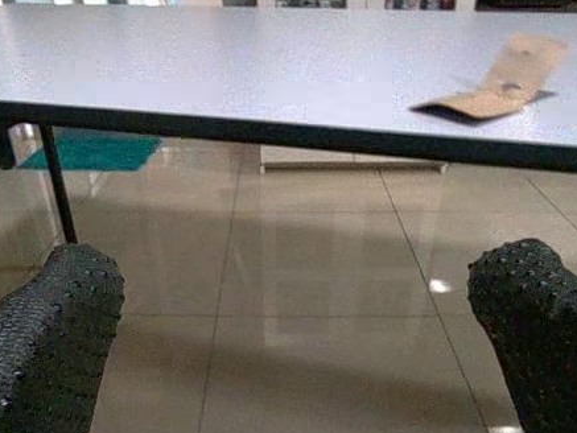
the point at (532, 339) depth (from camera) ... 8.5 cm
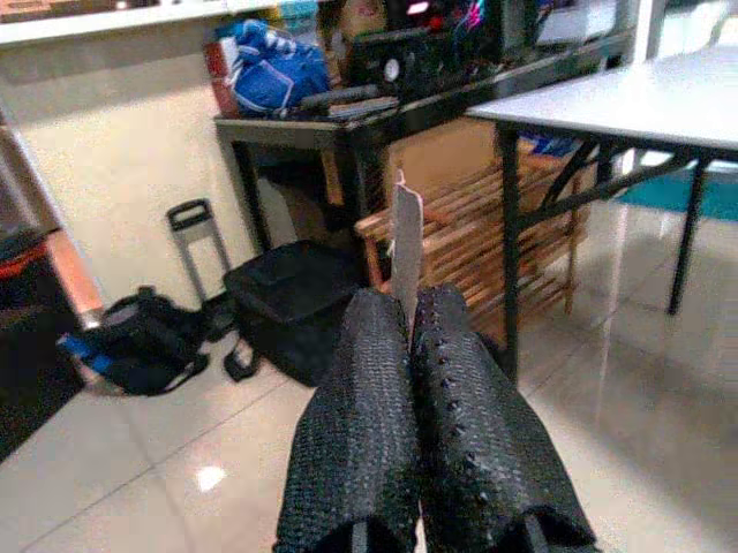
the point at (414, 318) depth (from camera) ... 8.8 cm
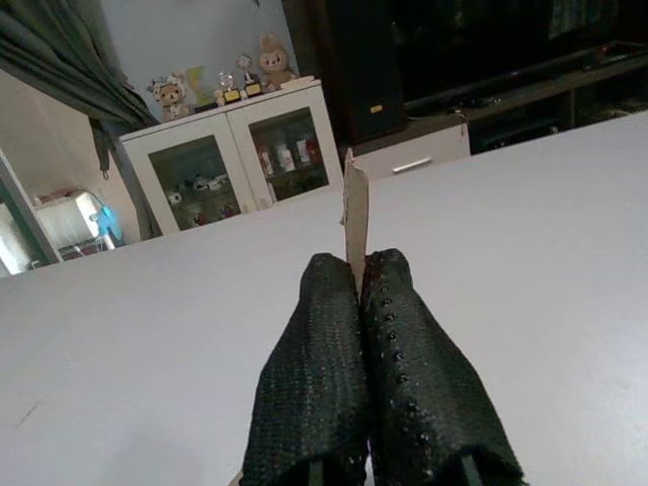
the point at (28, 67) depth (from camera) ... 121.4 cm
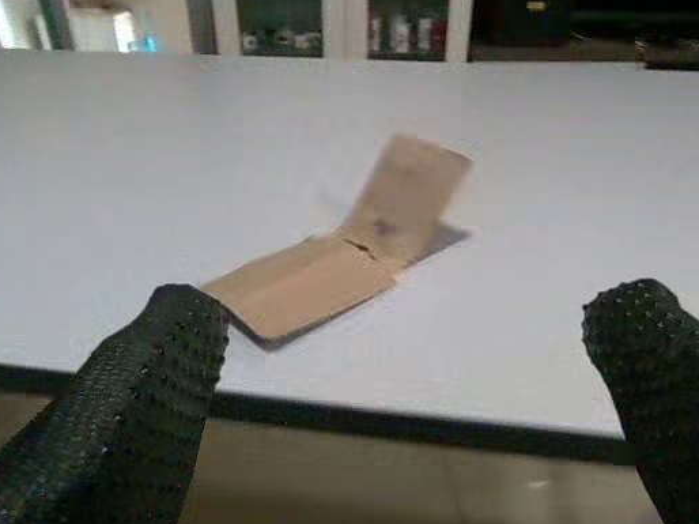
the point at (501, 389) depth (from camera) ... 22.0 cm
